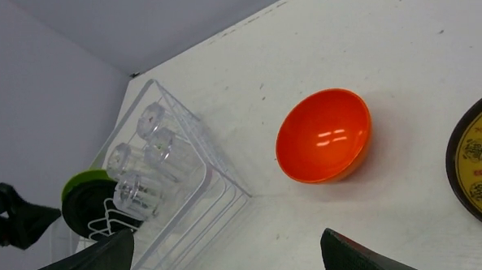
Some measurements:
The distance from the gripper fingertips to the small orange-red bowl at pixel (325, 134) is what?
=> roughly 272 mm
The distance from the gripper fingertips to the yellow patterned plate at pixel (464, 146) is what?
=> roughly 260 mm
